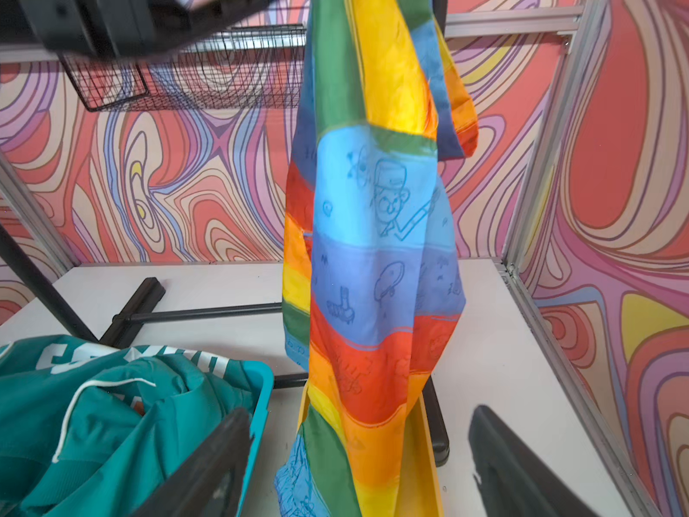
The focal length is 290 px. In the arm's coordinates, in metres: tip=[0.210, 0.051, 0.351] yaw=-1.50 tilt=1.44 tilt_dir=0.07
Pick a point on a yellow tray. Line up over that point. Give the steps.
Yellow tray: pixel (420, 498)
Where the gripper would land: below the image
Gap right in the image ≈ 0.062 m
Gap up in the image ≈ 0.089 m
Image right, in the arm's axes = (cos(yaw), sin(yaw)) = (cos(-1.50), sin(-1.50)) = (0.071, -0.997)
Image up, in the arm's axes = (-sin(yaw), cos(yaw)) = (0.997, 0.071)
Move = gap right × image right + gap up × image up = 0.062 × (0.071, -0.997) + 0.089 × (0.997, 0.071) = (0.093, -0.055) m
Target = tip + move = (0.210, 0.051) + (0.093, -0.055) = (0.303, -0.004) m
Distance to move = √(0.093² + (-0.055)²) = 0.108 m
Lined up to begin with (within 0.02 m)? 0.108 ≥ 0.02, so no
